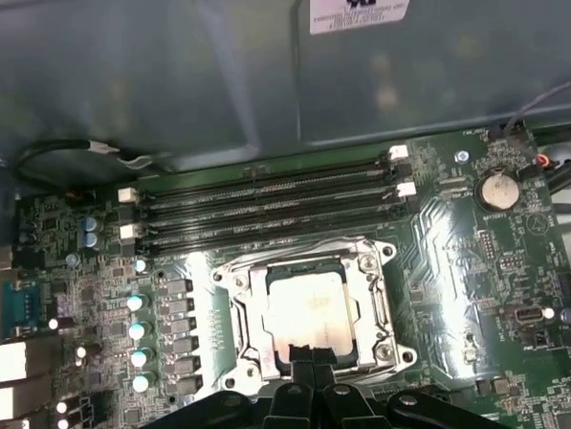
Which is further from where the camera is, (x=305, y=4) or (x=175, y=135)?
(x=175, y=135)

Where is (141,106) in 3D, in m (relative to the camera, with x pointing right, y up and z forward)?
(-0.060, 0.044, 0.157)

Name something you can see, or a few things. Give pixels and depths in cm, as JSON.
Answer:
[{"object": "metal-framed socket", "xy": [381, 294], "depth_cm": 20.0}, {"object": "cpu", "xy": [308, 309], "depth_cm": 19.9}, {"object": "green motherboard", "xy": [461, 262], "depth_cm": 20.7}]

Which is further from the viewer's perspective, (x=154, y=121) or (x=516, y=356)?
(x=516, y=356)

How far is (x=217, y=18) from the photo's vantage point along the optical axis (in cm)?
11.2

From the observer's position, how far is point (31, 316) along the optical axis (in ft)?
0.688

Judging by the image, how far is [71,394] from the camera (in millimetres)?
205

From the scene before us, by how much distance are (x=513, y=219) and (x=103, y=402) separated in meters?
0.248

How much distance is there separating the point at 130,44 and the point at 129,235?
10.9 centimetres

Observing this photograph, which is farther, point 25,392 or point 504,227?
point 504,227

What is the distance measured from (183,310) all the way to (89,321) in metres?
0.056

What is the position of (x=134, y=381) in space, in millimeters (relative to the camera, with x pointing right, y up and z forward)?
(-79, -87, 196)

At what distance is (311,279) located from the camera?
20.2cm

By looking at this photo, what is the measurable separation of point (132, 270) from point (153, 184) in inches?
2.02

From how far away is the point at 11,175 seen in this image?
0.185m

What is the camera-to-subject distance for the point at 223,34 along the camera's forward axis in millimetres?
120

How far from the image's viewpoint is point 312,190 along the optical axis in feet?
0.713

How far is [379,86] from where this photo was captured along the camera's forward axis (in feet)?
0.535
